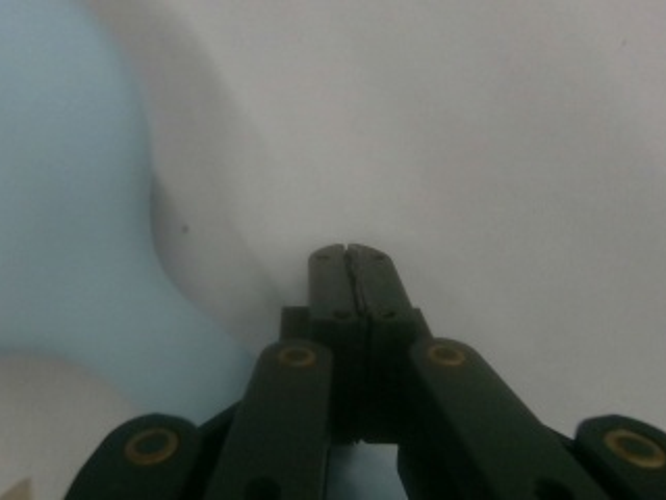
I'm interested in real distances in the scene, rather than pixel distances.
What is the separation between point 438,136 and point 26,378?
4.65 inches

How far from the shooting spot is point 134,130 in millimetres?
109

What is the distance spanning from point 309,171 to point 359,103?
2.2cm

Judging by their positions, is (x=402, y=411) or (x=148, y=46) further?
(x=148, y=46)

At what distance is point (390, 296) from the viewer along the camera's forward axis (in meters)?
0.082

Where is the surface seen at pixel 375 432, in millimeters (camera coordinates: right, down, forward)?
(7, 32, 79)

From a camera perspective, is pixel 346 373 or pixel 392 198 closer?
pixel 346 373

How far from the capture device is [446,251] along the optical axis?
0.119 meters

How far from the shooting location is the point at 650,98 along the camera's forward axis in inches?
5.12

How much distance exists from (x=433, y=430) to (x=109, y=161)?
86mm

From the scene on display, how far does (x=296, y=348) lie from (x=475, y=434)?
0.029m

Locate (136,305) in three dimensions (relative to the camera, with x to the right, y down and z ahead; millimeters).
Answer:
(-39, 11, 88)

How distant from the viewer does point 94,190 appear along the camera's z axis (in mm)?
89

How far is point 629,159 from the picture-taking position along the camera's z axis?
5.05 inches

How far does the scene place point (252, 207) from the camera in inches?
4.40

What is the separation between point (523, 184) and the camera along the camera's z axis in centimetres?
12.3

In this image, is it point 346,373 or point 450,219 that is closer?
point 346,373

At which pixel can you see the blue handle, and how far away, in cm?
(207,369), 8.9 cm
